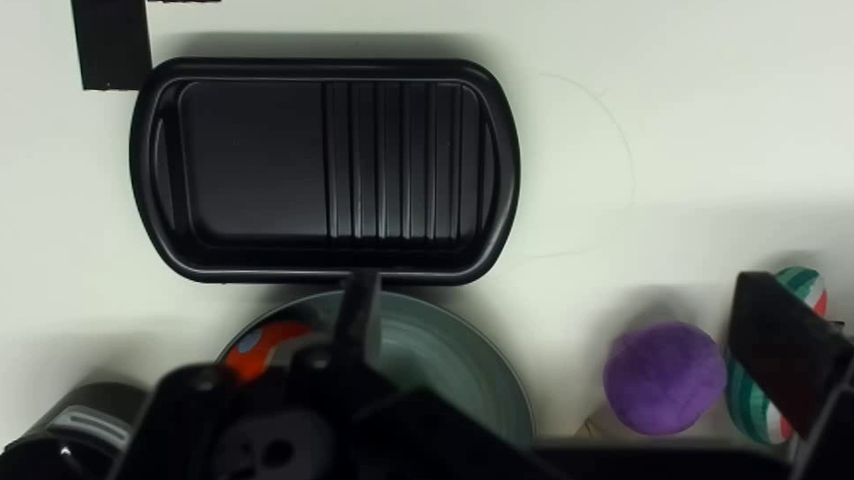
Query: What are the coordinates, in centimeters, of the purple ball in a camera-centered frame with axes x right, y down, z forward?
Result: (15.5, 10.8, 42.8)
